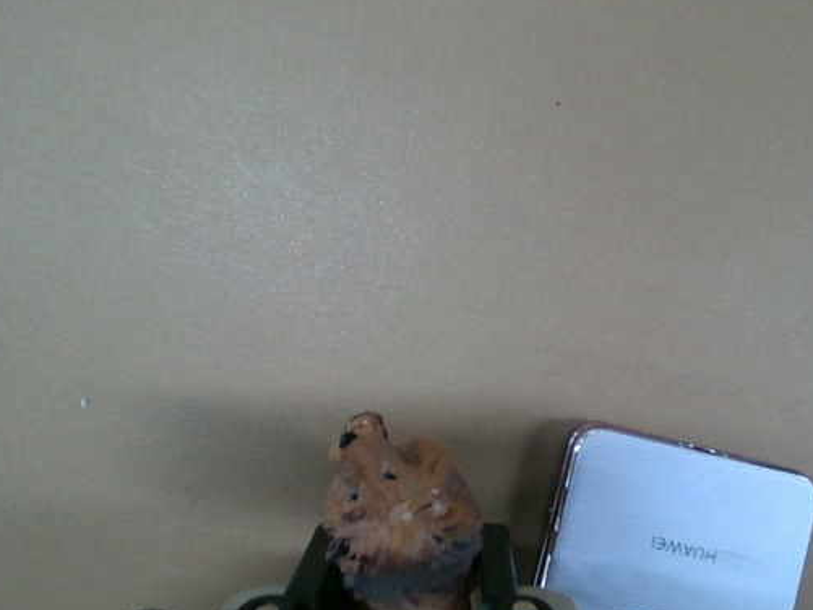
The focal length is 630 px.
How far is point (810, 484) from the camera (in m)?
0.184
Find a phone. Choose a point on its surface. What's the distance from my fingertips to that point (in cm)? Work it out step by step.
Where the fingertips would meet: at (410, 562), depth ~ 16.4 cm
Phone: at (683, 532), depth ~ 18.2 cm
Ahead = object depth - fingertip depth = 18.2 - 16.4 = 1.8 cm
Right of the fingertips ~ 7.9 cm
Down from the fingertips ~ -0.2 cm
Straight-line distance = sqrt(ahead**2 + right**2 + down**2) = sqrt(1.8**2 + 7.9**2 + (-0.2)**2) = 8.1 cm
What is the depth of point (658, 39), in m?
0.193
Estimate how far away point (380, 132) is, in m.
0.187
